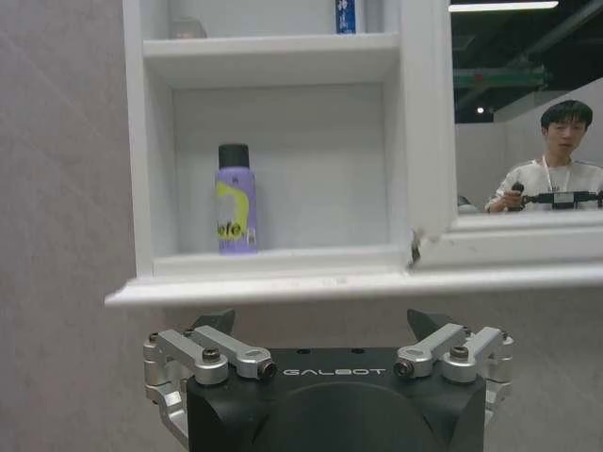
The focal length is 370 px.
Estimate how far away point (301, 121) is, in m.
0.45
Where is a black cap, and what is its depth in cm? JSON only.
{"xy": [233, 154], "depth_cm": 38.9}
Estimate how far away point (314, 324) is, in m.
0.46
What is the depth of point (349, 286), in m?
0.33
